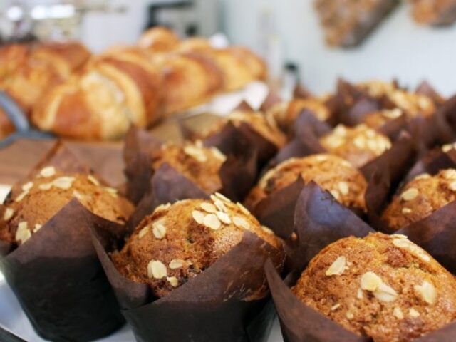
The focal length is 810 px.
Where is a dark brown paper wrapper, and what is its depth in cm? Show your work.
Pixel: (229, 170)
Edge pixels: (126, 167), (256, 163)
Span in the image = sqrt((256 - 126)**2 + (167 - 163)**2) = 130 px
Real span ~ 9.0 cm
Distance from the camera = focal length * real span / span in the image = 810 * 9.0 / 130 = 56.1 cm
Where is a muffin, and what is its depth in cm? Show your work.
Pixel: (185, 241)
Edge pixels: (115, 266), (254, 217)
Span in the image = sqrt((254 - 115)**2 + (266 - 217)**2) = 147 px
Real span ~ 7.9 cm
Distance from the camera = focal length * real span / span in the image = 810 * 7.9 / 147 = 43.5 cm
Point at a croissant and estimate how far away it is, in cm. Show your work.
Pixel: (103, 99)
Edge pixels: (33, 122), (162, 79)
Span in the image = sqrt((162 - 33)**2 + (122 - 79)**2) = 136 px
Real span ~ 13.3 cm
Distance from the camera = focal length * real span / span in the image = 810 * 13.3 / 136 = 79.2 cm
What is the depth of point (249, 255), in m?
0.415
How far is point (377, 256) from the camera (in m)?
0.415
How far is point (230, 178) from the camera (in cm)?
54.0
